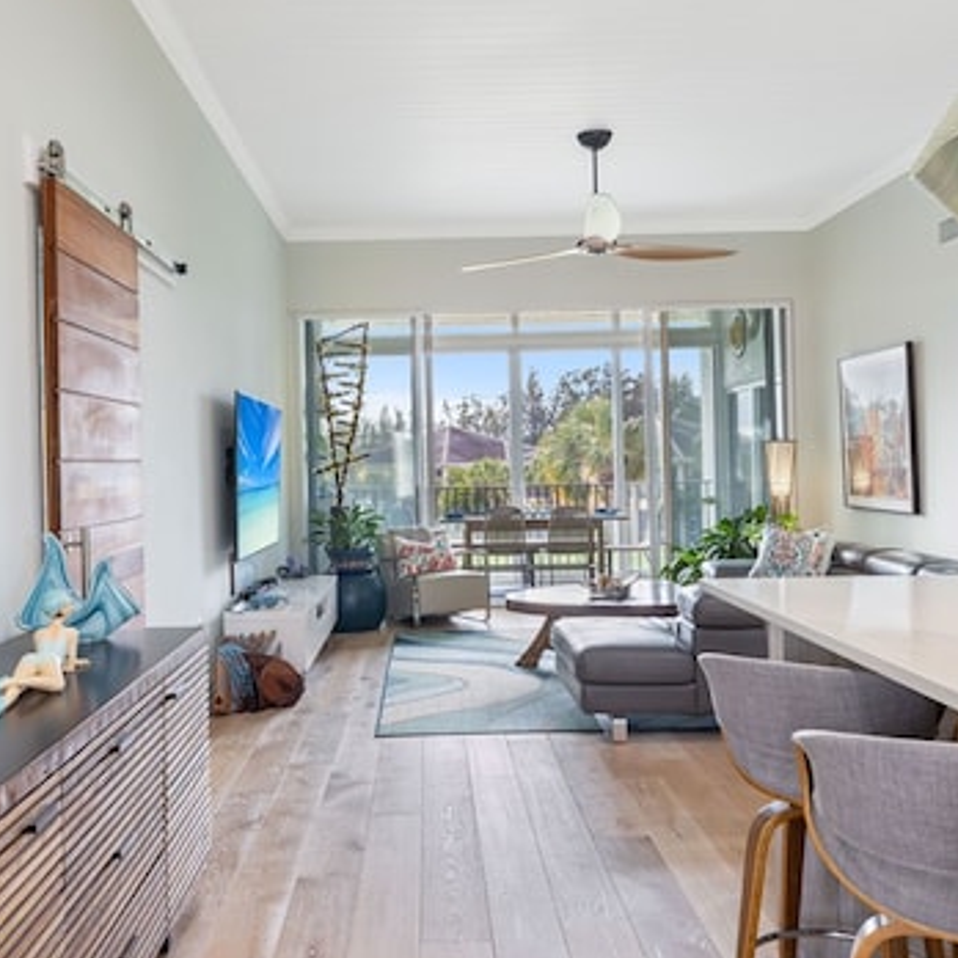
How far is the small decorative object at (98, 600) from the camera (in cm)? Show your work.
Opposite edges: (34, 580), (140, 612)
Real size ≈ 26.9 cm
Apparent size = √((140 - 34)² + (612 - 580)²) = 111 px
Focal length ≈ 960 px
Distance from the camera = focal length × real size / apparent size = 960 × 26.9 / 111 = 232.6 cm
